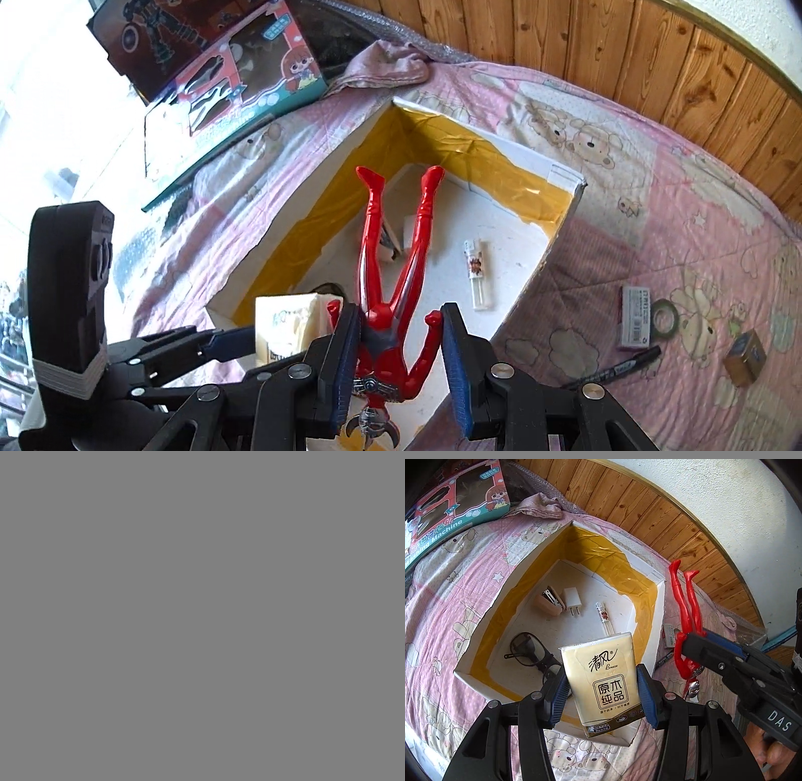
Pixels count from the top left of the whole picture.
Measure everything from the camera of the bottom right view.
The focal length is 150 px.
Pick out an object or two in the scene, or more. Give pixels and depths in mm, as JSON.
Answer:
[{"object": "yellow tissue pack", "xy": [606, 682], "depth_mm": 101}, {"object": "white charger", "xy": [572, 600], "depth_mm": 293}, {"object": "open white box", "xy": [482, 630], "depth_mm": 141}, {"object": "lighter", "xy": [604, 617], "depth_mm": 324}, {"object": "stapler", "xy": [549, 605], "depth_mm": 266}]

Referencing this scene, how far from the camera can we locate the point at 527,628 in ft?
0.839

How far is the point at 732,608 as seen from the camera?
23.40 inches

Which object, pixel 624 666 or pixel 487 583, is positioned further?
pixel 487 583

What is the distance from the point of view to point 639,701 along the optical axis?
0.347 feet

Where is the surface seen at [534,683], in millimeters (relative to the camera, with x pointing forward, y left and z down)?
(231, 118, 97)

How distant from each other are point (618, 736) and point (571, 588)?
277 millimetres

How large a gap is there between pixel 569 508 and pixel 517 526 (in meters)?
0.204

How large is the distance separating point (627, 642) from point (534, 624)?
0.700 ft

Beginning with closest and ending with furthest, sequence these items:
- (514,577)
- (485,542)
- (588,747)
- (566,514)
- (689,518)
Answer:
(514,577), (588,747), (485,542), (689,518), (566,514)

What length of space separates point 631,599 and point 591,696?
0.308 m

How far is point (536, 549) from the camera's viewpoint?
18.8 cm

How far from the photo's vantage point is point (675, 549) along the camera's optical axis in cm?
46.8

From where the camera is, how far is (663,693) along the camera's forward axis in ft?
0.263

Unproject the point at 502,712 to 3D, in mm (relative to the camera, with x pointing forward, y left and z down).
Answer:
(61, 57, 48)

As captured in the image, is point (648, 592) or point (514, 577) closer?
point (514, 577)

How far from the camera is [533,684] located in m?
0.230

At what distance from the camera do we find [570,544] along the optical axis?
285 mm
